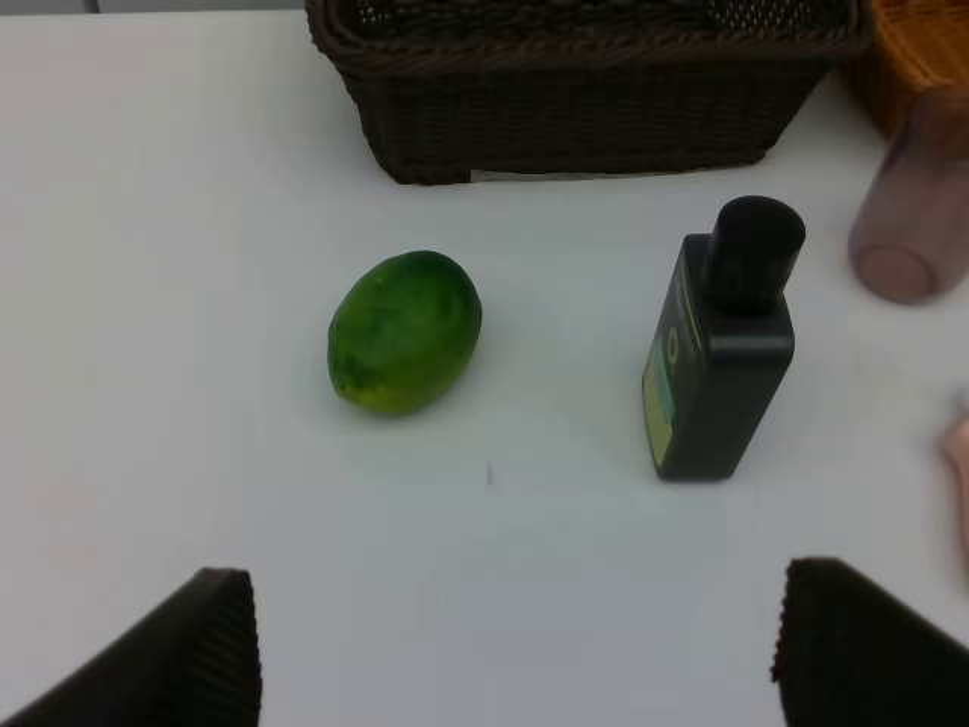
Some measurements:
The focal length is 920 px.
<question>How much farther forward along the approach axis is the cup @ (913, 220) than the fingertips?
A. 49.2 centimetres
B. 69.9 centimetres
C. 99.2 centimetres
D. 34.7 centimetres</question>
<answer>D.</answer>
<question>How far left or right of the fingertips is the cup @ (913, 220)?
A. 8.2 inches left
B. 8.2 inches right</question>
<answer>B.</answer>
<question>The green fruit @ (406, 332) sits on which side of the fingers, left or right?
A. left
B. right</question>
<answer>A.</answer>
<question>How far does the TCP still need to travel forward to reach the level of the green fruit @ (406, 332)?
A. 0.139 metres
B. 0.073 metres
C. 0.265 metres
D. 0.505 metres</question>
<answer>C.</answer>
